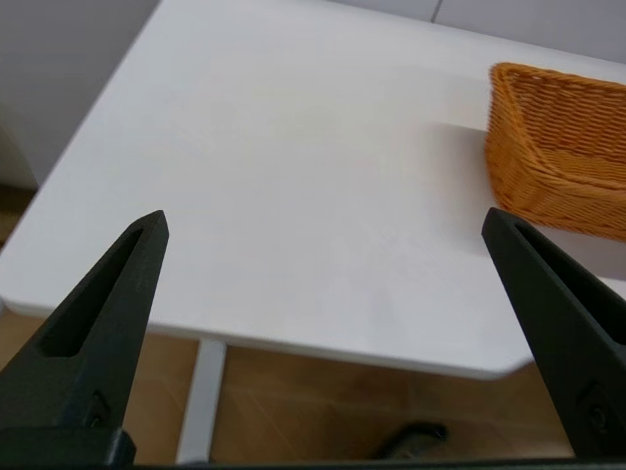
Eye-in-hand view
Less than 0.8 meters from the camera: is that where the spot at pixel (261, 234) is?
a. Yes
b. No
a.
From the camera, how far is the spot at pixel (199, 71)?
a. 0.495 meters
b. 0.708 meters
a.
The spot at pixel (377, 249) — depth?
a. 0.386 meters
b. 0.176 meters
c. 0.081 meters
a.
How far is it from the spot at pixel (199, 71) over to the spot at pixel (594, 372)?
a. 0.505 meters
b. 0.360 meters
a.
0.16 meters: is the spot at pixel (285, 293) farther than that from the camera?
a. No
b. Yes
b.
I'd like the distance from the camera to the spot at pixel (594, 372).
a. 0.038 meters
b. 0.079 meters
b.
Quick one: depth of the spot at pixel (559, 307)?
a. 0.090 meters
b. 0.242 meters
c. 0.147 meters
a.
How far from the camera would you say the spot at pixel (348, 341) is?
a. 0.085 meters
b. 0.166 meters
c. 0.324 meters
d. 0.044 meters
c.
